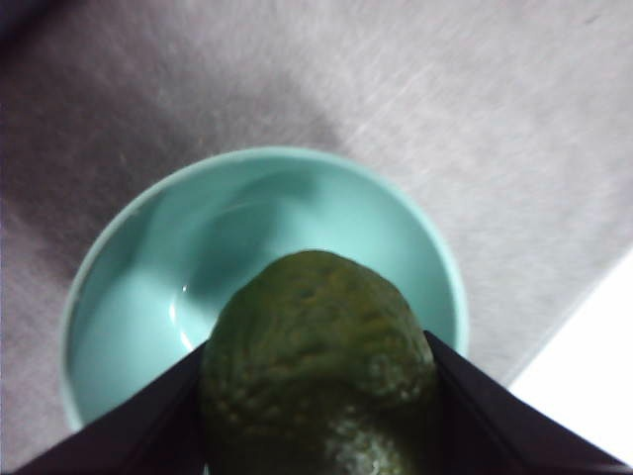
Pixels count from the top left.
Input: Need depth of the bowl seen at [120, 298] from the camera.
[a] 144 millimeters
[b] 284 millimeters
[c] 1094 millimeters
[d] 557 millimeters
Output: [a]
Input: What's the z-distance of the avocado seen at [316, 367] from the camera?
[a] 52 millimeters
[b] 119 millimeters
[c] 34 millimeters
[d] 79 millimeters
Output: [d]
Input: For this image, determine the depth of the surface at [579, 161].
[a] 224 millimeters
[b] 117 millimeters
Output: [a]
Input: How long would a straight line from the bowl seen at [120, 298] to the avocado seen at [316, 367] be?
[a] 92 millimeters
[b] 62 millimeters
Output: [a]
